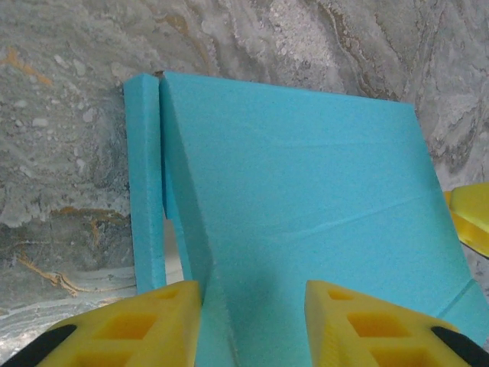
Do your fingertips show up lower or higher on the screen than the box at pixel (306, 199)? Lower.
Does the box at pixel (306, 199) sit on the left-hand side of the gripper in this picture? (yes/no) No.
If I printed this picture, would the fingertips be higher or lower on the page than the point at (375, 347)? Higher.
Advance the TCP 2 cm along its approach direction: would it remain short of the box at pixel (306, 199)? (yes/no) Yes.
